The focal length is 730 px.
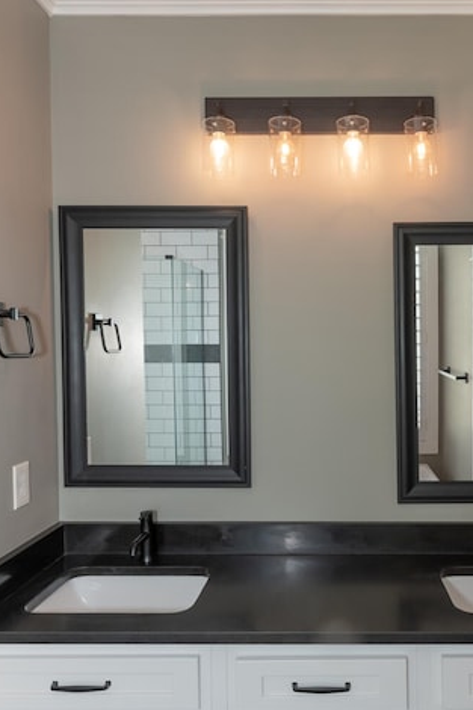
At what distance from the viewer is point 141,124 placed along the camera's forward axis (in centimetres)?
247

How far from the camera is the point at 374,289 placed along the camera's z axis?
93.9 inches

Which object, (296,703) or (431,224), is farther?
(431,224)

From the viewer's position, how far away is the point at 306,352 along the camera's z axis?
242 cm

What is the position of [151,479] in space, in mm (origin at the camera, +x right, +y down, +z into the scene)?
(-271, 415, 2463)

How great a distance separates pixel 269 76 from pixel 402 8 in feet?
1.56

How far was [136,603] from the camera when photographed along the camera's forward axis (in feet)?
7.72

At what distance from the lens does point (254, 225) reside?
2435 millimetres

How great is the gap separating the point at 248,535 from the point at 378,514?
0.44 meters

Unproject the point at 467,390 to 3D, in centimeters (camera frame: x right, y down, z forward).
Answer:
(76, 12, 234)

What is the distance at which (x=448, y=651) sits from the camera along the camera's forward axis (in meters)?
1.74

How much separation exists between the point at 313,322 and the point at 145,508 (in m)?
0.84

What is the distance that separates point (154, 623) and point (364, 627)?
53 cm

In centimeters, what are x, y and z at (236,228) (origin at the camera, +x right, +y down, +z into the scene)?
(1, -41, 242)

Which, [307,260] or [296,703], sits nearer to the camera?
[296,703]

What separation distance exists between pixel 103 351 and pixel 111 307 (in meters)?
0.15

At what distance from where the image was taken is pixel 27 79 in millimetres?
2325

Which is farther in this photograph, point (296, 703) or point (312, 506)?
point (312, 506)

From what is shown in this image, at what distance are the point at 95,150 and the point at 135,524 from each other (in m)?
1.24

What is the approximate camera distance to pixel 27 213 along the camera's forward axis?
2324mm

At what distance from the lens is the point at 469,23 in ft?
7.64
